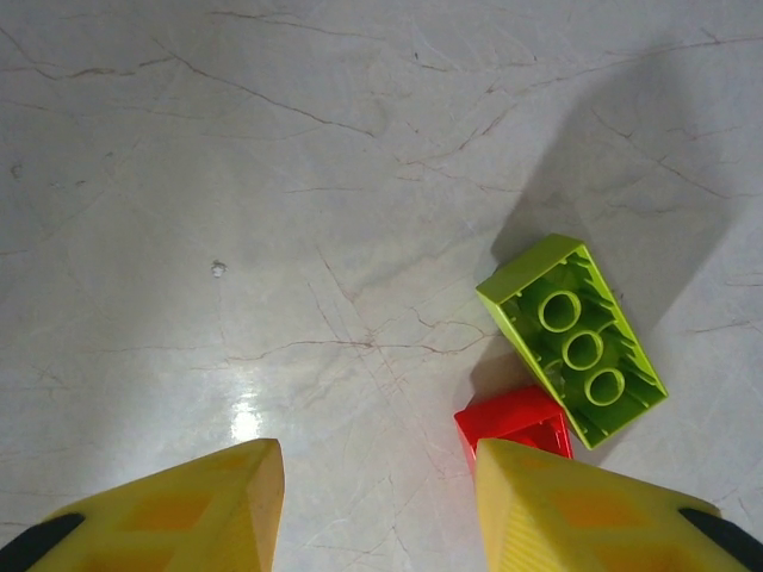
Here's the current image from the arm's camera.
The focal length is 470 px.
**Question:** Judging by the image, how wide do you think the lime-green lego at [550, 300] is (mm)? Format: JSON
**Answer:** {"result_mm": 32}

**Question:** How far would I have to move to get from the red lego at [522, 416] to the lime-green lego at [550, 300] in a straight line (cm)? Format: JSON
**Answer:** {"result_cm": 3.8}

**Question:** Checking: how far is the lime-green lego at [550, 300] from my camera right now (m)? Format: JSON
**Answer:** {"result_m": 0.147}

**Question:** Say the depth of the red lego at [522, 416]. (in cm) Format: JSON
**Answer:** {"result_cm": 15.0}

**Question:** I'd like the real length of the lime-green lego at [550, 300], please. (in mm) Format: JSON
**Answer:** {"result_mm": 67}

